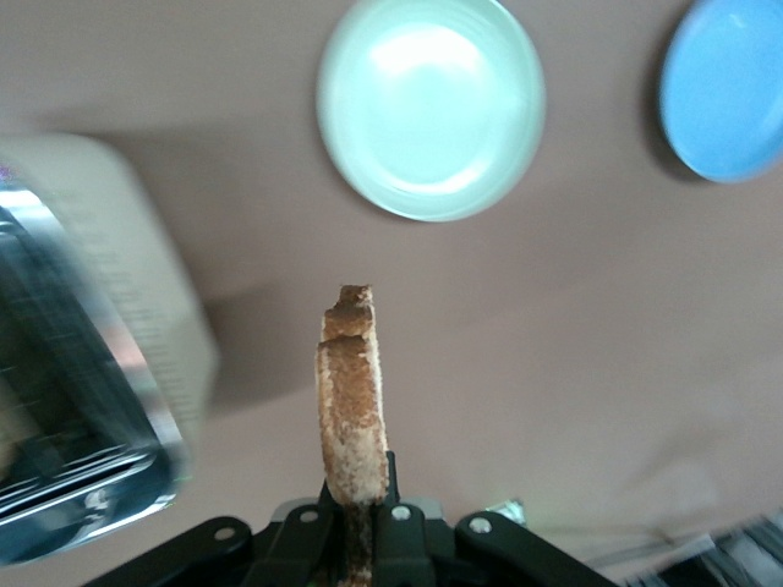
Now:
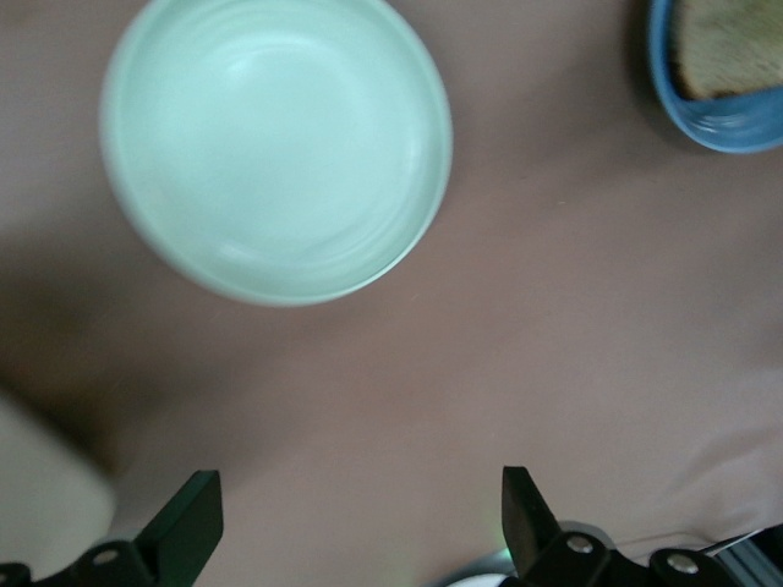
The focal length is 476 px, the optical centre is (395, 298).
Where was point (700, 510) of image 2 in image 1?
[659, 501]
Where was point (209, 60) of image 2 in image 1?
[396, 31]
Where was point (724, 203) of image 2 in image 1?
[698, 220]
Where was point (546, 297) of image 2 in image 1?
[570, 265]
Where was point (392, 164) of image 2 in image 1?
[490, 132]
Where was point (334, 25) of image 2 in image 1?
[478, 29]
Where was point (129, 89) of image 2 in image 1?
[344, 35]
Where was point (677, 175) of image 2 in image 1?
[669, 190]
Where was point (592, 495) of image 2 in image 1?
[577, 464]
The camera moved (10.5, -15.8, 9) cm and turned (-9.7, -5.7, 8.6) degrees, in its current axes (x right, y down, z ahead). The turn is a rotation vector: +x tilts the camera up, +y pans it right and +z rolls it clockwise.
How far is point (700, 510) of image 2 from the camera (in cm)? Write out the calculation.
Same point in image 1: (659, 501)
Lens distortion: small
Without the rotation = (659, 501) rotated by (9.7, 5.7, -8.6) degrees = (732, 376)
Disparity in y = 376 - 510 = -134 px
Pixels from centre = 376 - 298 = 78 px
Depth = (focal length * move down - pixels from centre * move ahead) / disparity = (476 * (-15.8) - 78 * 9) / (-134) = (-7520.8 - 702) / (-134) = -8222.8 / (-134) = 61.4 cm
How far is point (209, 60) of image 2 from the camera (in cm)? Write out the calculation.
Same point in image 1: (396, 31)
Lens distortion: small
Without the rotation = (396, 31) rotated by (9.7, 5.7, -8.6) degrees = (395, -88)
Disparity in x = 395 - 209 = 186 px
Pixels from centre = 395 - 395 = 0 px
Depth = (focal length * move right - pixels from centre * move ahead) / disparity = (476 * 10.5 - 0 * 9) / 186 = (4998 - 0) / 186 = 4998 / 186 = 26.9 cm
